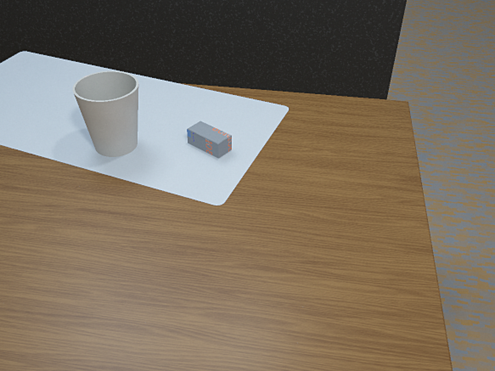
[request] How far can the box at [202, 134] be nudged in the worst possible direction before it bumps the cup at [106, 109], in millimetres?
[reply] 69
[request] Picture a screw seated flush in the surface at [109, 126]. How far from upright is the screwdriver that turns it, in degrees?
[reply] 82
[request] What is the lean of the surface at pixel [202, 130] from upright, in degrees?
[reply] 89
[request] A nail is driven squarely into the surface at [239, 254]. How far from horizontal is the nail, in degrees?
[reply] 90
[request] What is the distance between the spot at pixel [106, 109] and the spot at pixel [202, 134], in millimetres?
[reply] 135
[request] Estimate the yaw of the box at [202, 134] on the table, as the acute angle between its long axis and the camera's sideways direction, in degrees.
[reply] 39
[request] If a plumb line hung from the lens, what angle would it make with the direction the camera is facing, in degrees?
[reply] 52
